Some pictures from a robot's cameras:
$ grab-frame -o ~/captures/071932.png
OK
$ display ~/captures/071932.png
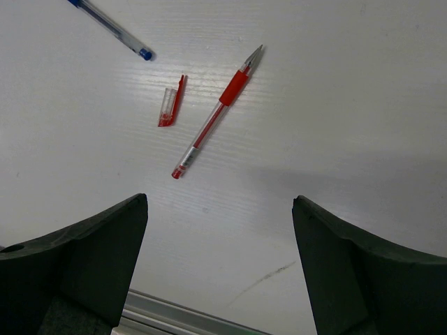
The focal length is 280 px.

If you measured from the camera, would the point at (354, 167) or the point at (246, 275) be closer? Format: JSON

{"result": "point at (354, 167)"}

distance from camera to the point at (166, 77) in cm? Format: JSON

{"result_cm": 24.2}

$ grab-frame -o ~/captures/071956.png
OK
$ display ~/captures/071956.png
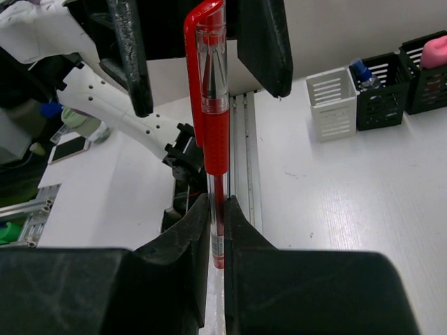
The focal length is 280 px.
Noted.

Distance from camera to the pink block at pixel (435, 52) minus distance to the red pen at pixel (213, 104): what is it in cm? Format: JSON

{"result_cm": 33.0}

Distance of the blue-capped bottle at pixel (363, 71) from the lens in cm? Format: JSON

{"result_cm": 47.9}

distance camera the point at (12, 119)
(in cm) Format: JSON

{"result_cm": 229.2}

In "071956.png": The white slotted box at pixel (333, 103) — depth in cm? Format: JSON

{"result_cm": 46.2}

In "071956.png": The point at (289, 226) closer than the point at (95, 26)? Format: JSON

{"result": false}

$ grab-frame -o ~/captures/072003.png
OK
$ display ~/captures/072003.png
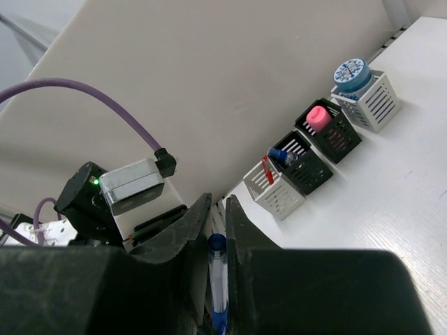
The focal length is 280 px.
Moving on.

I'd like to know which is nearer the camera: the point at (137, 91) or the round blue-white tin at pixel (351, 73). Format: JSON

{"result": "round blue-white tin at pixel (351, 73)"}

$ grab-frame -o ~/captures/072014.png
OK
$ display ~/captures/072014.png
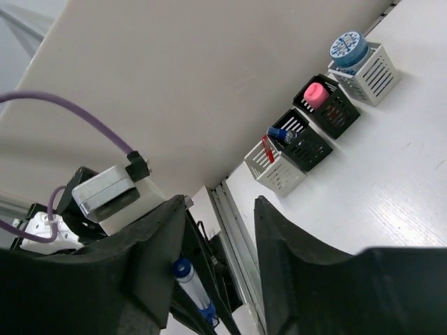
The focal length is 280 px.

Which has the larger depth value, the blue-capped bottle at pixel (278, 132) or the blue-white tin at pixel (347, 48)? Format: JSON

{"result": "blue-capped bottle"}

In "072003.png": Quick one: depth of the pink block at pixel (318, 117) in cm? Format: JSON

{"result_cm": 53.8}

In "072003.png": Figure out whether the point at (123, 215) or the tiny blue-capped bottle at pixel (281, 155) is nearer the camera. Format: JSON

{"result": "point at (123, 215)"}

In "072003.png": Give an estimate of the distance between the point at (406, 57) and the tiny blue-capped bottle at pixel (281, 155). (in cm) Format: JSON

{"result_cm": 37.8}

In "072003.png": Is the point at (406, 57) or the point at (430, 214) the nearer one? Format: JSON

{"result": "point at (430, 214)"}

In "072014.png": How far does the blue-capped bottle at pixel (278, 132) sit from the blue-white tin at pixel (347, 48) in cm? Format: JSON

{"result_cm": 20.9}

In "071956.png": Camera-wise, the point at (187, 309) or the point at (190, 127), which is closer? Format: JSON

{"result": "point at (187, 309)"}

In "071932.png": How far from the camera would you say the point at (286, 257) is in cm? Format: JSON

{"result_cm": 24.8}

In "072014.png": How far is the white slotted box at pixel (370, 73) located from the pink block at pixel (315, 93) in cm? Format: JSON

{"result_cm": 10.6}

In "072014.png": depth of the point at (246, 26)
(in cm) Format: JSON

{"result_cm": 63.8}

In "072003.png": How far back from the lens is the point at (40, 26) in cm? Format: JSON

{"result_cm": 150.7}

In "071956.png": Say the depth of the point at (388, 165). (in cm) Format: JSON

{"result_cm": 47.8}

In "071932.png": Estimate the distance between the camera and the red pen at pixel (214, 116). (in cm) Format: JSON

{"result_cm": 23.4}

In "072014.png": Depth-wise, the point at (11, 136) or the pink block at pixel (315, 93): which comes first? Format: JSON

{"result": "pink block at pixel (315, 93)"}

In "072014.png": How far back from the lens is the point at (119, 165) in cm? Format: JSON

{"result_cm": 21.6}

